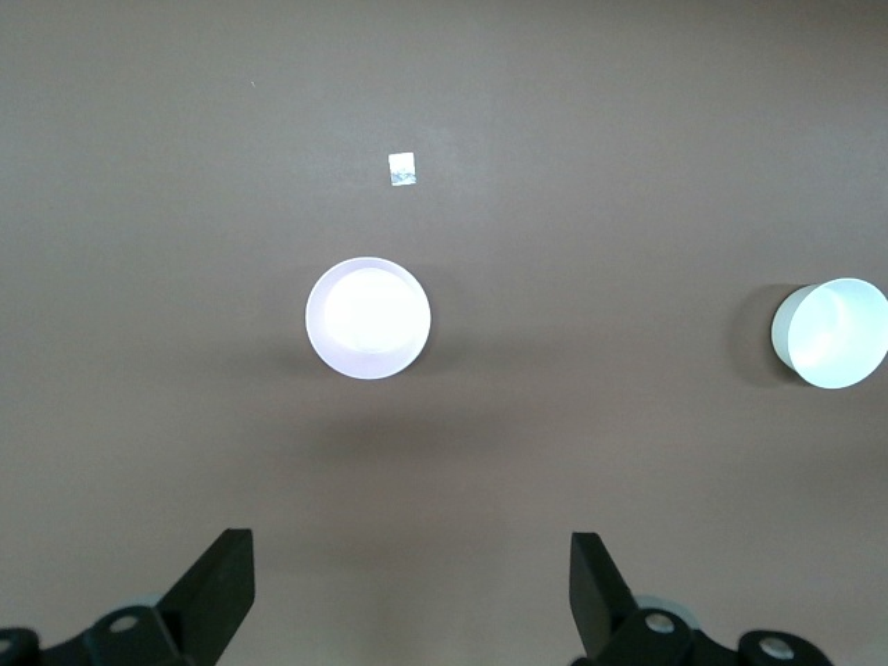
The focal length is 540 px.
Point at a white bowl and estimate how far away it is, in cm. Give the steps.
Position in the image: (368, 315)
Edges: (324, 274), (411, 362)
Size in the image = sqrt((411 - 324)^2 + (362 - 274)^2) = 124 px
Physical size ≈ 11.9 cm
Distance from the camera = focal length * physical size / size in the image = 540 * 11.9 / 124 = 51.8 cm
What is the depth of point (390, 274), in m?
0.552
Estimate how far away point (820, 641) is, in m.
0.686
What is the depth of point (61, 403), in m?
0.551
